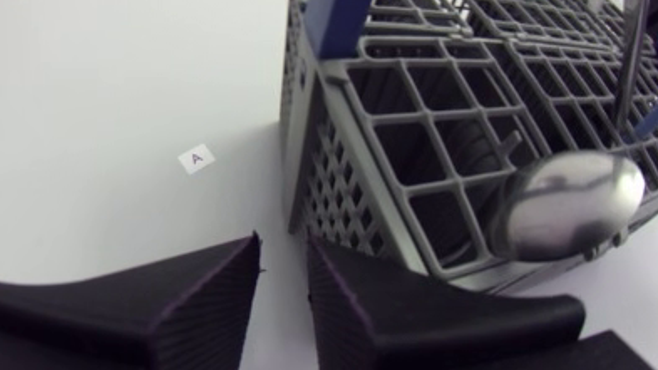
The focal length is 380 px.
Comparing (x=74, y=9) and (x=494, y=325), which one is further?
(x=74, y=9)

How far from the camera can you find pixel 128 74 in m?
0.23

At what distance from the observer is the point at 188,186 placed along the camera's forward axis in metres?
0.20

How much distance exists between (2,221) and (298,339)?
0.596 feet

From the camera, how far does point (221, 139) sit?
8.61 inches

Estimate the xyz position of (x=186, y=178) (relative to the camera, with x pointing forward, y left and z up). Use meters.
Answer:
(0.202, 0.079, 0.003)

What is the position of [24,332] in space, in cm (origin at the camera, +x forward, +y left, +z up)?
(3.8, 4.2, -2.3)

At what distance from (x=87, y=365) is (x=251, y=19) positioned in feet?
0.97

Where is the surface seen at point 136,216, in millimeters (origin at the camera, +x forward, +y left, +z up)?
(184, 102, -19)

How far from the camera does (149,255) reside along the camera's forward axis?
0.575 feet

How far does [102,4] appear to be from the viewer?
0.27m

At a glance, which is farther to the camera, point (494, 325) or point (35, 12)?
point (35, 12)

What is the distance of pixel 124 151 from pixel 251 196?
0.08m

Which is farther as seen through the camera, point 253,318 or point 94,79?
point 94,79

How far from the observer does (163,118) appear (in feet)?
0.72

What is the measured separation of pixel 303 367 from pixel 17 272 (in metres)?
0.16

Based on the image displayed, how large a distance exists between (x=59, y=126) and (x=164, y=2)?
152mm

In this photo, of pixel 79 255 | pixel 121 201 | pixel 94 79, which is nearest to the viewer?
pixel 79 255

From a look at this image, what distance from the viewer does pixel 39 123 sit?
198 mm

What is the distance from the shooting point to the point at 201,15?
0.912ft

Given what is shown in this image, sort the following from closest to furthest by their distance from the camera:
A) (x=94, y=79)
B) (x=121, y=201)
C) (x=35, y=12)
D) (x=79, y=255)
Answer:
1. (x=79, y=255)
2. (x=121, y=201)
3. (x=94, y=79)
4. (x=35, y=12)

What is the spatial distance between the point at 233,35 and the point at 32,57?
173mm

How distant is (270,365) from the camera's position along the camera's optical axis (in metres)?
0.16
